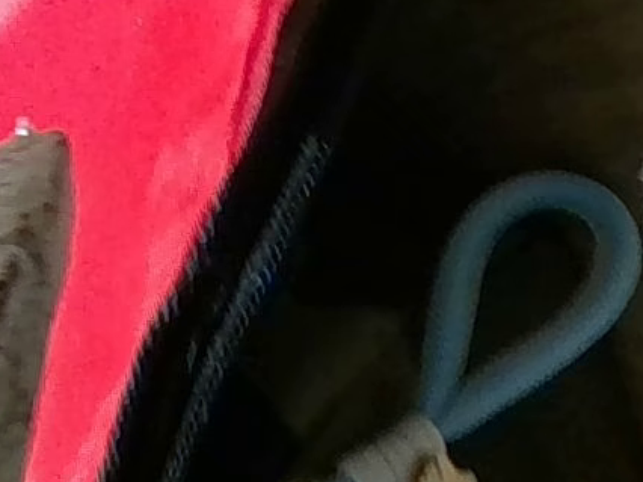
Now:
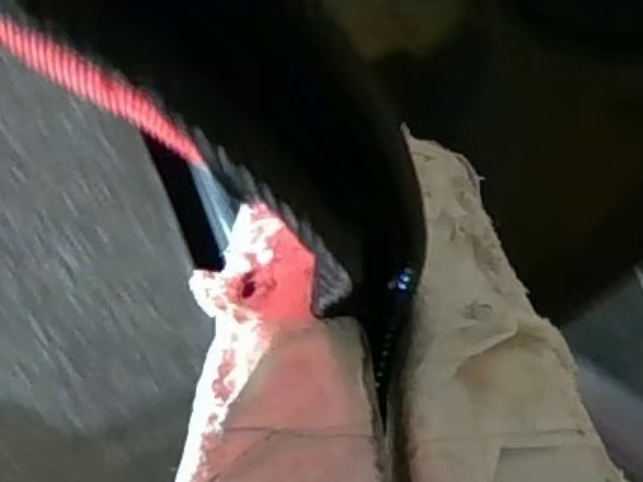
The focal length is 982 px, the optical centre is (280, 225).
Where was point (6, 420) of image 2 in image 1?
out of view
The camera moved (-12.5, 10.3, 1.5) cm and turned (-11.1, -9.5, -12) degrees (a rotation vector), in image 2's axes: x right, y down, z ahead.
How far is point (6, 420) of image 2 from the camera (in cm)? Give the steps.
Same point in image 1: out of view, so can't triangulate
Depth ≈ 74.9 cm
